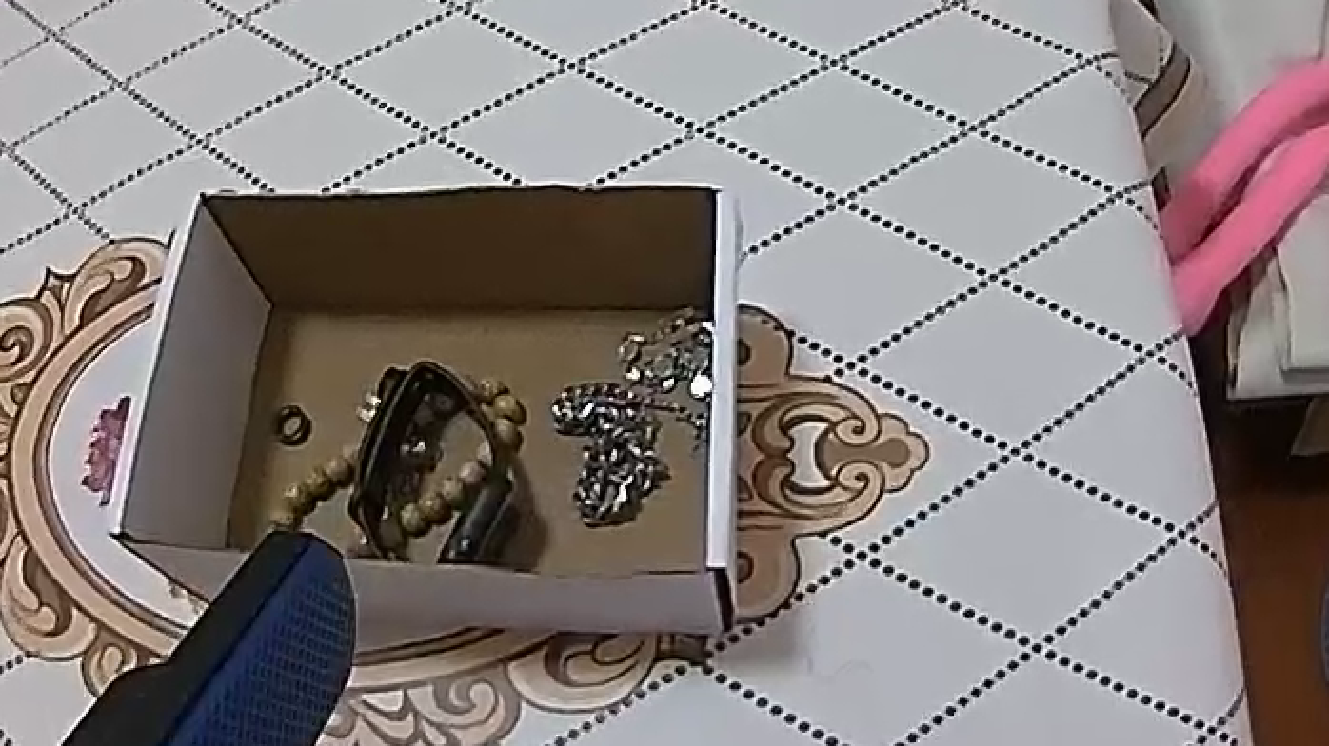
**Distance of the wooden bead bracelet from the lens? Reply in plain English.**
Around 37.2 cm.

